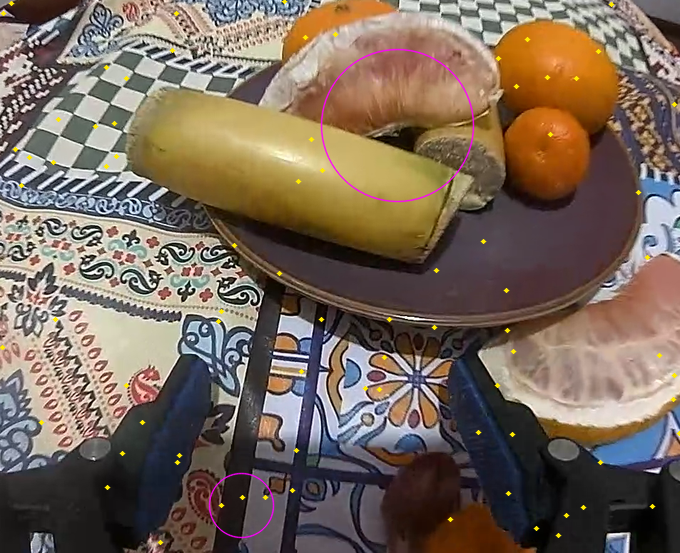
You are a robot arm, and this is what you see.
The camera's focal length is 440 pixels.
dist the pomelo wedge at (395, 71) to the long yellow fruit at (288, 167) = 55 mm.
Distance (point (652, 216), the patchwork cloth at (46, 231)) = 266 mm.
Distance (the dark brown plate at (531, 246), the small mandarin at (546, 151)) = 36 mm.
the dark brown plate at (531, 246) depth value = 154 mm.
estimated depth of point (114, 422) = 121 mm.
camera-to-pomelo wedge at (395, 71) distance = 142 mm.
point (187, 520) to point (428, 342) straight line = 96 mm.
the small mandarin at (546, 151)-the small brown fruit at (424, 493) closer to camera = The small brown fruit.
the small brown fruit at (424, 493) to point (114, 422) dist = 96 mm.
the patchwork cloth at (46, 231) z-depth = 150 mm.
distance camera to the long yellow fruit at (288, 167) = 128 mm.
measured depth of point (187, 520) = 109 mm.
